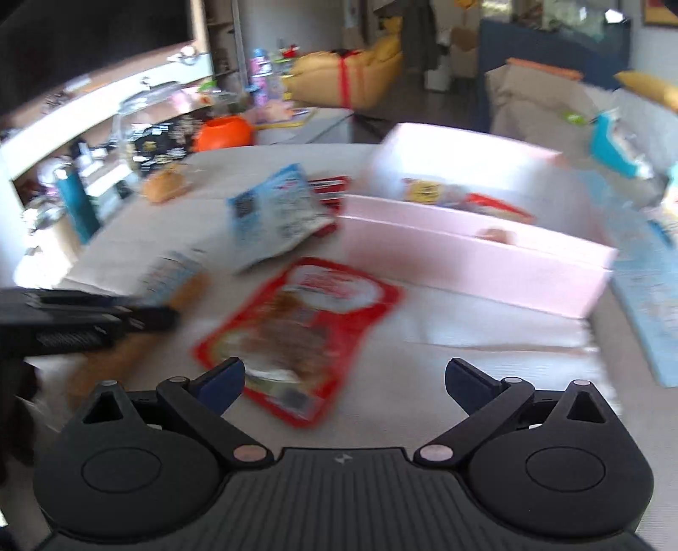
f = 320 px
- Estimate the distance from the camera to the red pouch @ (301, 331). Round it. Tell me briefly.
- I'd estimate 20 centimetres.
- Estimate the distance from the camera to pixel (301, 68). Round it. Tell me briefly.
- I'd estimate 146 centimetres.
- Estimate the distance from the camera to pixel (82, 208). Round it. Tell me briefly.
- I'd estimate 47 centimetres.
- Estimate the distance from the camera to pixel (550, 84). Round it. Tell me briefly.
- I'd estimate 106 centimetres.
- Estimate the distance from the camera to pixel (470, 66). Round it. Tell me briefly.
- I'd estimate 212 centimetres.
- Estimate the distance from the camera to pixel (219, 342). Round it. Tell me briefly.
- I'd estimate 20 centimetres.
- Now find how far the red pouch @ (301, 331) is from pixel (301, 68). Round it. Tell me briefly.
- Roughly 179 centimetres in a straight line.
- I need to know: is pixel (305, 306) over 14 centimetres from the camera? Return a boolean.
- true
